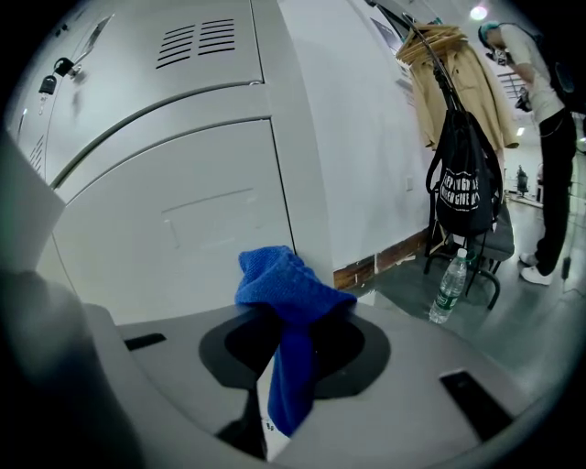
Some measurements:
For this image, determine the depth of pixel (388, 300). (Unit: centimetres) Roughly 59.9cm.
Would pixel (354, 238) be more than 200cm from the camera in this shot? No.
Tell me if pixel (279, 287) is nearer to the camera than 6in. Yes.
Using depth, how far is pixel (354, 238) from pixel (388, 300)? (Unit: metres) Roughly 0.381m.
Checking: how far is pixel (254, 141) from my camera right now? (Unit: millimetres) Roughly 81mm.
